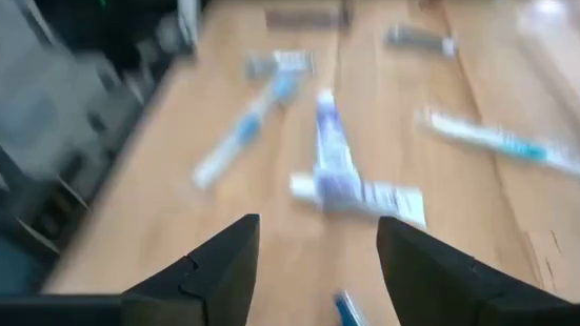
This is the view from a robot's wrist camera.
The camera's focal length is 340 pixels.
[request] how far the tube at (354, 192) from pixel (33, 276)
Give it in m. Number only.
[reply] 0.245
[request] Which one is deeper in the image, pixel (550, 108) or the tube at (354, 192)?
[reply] pixel (550, 108)
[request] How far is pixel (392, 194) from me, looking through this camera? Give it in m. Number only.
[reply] 0.258
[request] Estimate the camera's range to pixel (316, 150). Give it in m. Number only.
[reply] 0.306
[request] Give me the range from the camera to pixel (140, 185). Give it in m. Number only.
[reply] 0.302
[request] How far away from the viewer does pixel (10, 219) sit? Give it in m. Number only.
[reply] 0.224
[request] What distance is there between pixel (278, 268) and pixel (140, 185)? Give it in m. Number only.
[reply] 0.150
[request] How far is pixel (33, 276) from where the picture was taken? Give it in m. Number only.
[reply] 0.250
